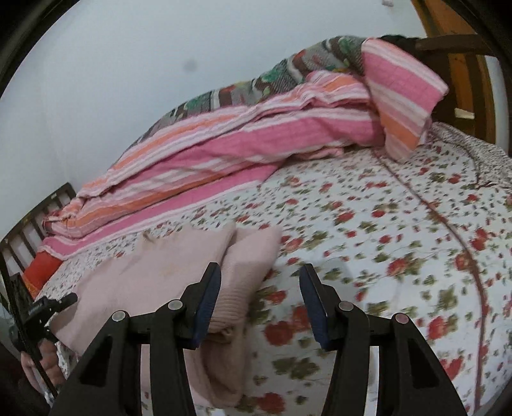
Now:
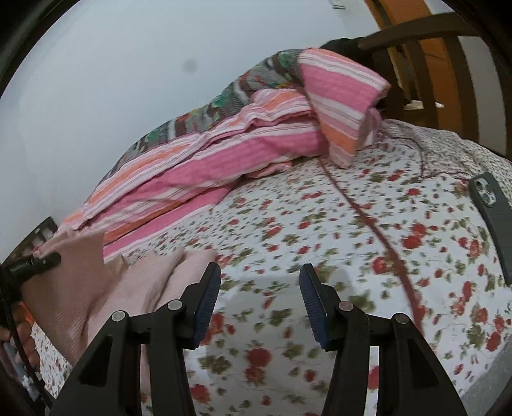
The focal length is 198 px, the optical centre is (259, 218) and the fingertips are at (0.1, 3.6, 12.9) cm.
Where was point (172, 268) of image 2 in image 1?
[226, 247]
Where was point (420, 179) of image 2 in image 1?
[477, 186]
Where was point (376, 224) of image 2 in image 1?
[447, 222]
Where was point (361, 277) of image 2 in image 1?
[447, 272]
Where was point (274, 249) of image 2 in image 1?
[353, 235]
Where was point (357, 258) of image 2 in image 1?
[441, 253]
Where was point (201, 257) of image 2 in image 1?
[267, 237]
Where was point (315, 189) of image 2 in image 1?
[378, 179]
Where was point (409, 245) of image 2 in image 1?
[478, 247]
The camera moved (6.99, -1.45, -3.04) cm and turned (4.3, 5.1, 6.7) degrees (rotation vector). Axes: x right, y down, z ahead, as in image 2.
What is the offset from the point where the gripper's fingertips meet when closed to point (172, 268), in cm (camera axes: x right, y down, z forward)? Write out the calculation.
In image 1: (226, 247)
Lens distortion: too large to triangulate
Depth by eye ≈ 25.6 cm
Right of the camera ≈ -12.4 cm
Down from the camera ≈ 7.2 cm
From the fingertips = (right, down, depth) - fingertips = (-12.4, 7.2, 25.6) - (0.1, 3.6, 12.9) = (-12.5, 3.6, 12.7) cm
Between the fingers? no
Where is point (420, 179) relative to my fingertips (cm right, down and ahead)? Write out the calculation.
In image 1: (477, 186)
Lens distortion: too large to triangulate
Depth by eye ≈ 21.5 cm
Right of the camera ≈ 23.6 cm
Down from the camera ≈ -5.7 cm
From the fingertips = (right, down, depth) - fingertips = (23.6, -5.7, 21.5) - (0.1, 3.6, 12.9) = (23.5, -9.3, 8.6) cm
Between the fingers? no
